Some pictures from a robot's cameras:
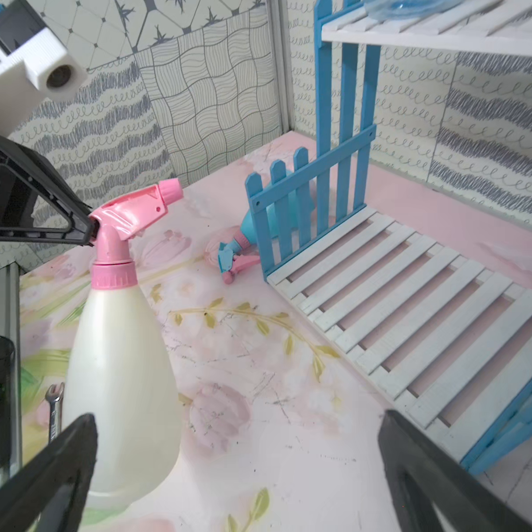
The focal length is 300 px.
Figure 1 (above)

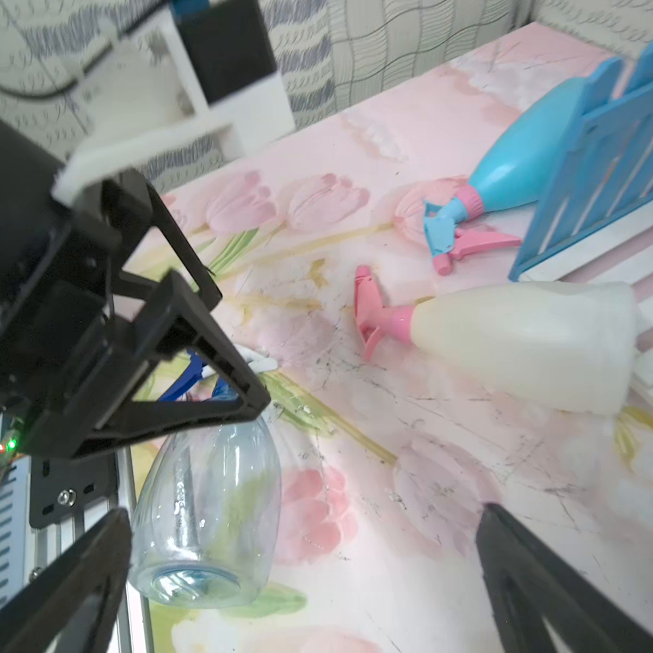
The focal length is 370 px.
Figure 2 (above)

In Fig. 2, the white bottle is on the right.
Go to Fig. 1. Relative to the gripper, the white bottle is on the left.
